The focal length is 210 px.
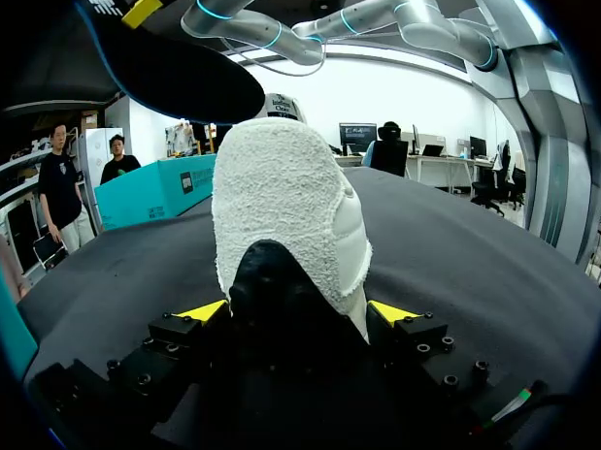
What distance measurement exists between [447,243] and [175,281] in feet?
0.980

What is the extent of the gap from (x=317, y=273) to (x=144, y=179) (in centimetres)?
48.4

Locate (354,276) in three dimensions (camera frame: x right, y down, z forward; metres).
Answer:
(0.024, 0.023, 0.086)

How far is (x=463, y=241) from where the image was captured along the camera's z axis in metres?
0.190

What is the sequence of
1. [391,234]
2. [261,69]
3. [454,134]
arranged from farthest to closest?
[454,134]
[261,69]
[391,234]

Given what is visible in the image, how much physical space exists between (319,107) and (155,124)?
9.865 ft

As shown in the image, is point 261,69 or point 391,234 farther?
point 261,69

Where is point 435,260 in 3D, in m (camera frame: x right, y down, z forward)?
(0.132, 0.034, 0.167)

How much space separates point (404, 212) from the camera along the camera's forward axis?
0.300 metres

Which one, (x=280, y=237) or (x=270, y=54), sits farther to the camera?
(x=270, y=54)

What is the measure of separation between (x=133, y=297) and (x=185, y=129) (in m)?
3.717

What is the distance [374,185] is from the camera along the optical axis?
52.0 cm

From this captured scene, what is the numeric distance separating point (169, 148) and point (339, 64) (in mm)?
3283

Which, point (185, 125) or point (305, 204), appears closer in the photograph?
point (305, 204)

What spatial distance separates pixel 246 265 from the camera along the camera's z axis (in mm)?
77

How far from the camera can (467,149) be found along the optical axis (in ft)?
8.869

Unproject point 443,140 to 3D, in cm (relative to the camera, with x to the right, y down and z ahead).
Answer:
(259.9, -155.3, 283.5)

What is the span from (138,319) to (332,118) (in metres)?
3.337

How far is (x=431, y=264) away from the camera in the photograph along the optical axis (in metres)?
0.162

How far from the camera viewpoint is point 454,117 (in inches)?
108.00

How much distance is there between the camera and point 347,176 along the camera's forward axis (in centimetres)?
68.8

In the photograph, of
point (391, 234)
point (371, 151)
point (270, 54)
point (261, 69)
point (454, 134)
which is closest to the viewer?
point (391, 234)

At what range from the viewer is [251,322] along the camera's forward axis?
7.9cm
